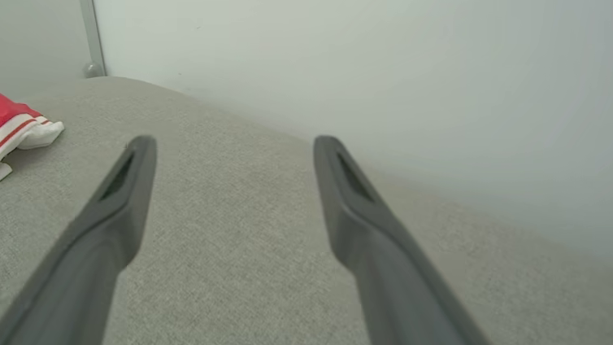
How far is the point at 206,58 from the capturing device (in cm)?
71.3

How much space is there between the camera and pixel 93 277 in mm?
67

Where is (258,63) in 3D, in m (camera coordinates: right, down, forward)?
(-0.079, -0.184, 0.654)

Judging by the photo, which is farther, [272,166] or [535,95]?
[535,95]

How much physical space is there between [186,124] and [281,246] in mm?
232

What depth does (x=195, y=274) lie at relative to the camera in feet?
0.930

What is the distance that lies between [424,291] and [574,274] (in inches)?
13.49

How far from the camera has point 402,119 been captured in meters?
0.575

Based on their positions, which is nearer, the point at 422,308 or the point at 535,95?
the point at 422,308

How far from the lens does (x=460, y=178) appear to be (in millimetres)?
574

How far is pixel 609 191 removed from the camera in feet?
1.630

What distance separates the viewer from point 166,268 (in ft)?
0.931

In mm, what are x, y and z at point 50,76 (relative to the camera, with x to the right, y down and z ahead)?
(-581, -216, 798)

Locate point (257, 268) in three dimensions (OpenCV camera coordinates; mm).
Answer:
(-37, 70, 296)

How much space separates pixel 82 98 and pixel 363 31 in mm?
401

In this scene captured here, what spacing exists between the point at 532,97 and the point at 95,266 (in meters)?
0.519

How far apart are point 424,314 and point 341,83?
54.7 cm

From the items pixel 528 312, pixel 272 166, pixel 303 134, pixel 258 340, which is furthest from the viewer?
pixel 303 134

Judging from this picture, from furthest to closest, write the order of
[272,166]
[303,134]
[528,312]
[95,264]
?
[303,134] → [272,166] → [528,312] → [95,264]

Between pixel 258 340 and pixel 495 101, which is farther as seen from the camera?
pixel 495 101

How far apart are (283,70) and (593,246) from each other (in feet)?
1.499

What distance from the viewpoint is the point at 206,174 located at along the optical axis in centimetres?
38.5

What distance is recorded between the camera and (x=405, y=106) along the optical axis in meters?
0.564
